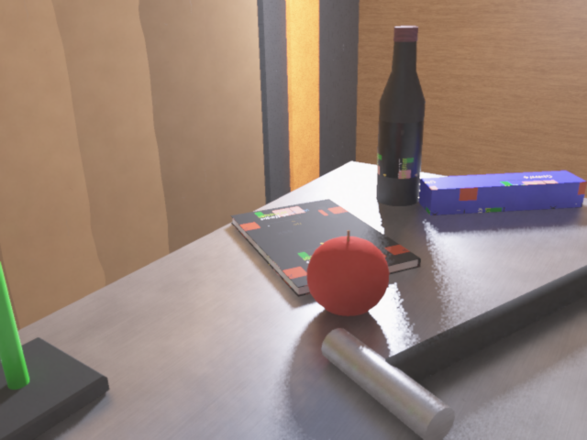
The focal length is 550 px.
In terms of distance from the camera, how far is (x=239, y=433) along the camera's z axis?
14.34 inches

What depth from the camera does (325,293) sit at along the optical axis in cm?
46.8

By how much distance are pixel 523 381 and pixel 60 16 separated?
0.65m

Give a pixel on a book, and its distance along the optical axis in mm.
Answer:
(305, 232), 646 mm

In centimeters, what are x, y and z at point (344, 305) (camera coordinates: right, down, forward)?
(4.3, 7.3, 46.6)

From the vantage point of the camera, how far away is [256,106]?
1.03m

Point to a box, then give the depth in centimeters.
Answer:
(501, 192), 71.2 centimeters

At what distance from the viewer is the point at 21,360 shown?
385 millimetres

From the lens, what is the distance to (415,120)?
0.71 metres

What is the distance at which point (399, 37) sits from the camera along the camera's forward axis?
685 mm

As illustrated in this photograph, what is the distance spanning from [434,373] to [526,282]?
0.643 ft

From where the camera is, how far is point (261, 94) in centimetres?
182.1

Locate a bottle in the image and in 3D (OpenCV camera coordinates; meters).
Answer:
(401,126), at (0.139, -0.122, 0.708)

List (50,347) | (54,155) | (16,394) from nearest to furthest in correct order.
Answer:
(16,394) < (50,347) < (54,155)

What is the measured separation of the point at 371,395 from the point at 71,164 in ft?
1.73

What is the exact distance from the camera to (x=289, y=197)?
79.3 centimetres

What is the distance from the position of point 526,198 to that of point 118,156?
0.56 meters

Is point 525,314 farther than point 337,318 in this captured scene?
No

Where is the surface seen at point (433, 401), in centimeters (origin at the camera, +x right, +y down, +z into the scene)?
(9.0, 11.6, 35.1)

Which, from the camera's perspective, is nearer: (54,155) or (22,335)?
(22,335)
